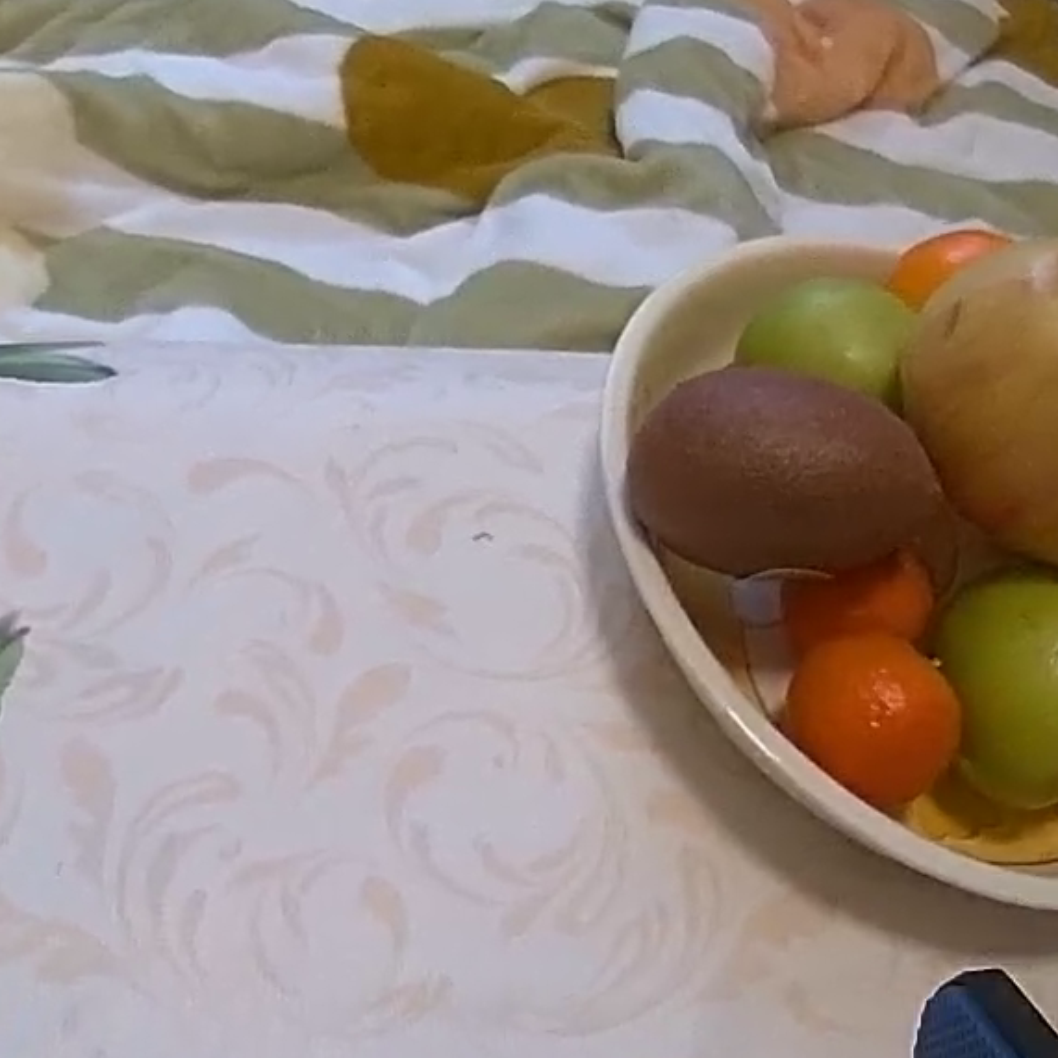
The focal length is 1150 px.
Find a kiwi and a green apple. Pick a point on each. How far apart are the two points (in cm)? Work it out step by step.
Kiwi: at (753, 467), depth ≈ 21.0 cm
Green apple: at (1053, 669), depth ≈ 20.9 cm
Gap across the image ≈ 7.6 cm
Depth gap = 21.0 − 20.9 = 0.1 cm
Distance = √(gap across the image² + depth gap²) = √(7.6² + 0.1²) = 7.6 cm
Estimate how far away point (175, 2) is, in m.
0.66
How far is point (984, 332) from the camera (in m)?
0.20
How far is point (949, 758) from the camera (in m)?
0.22
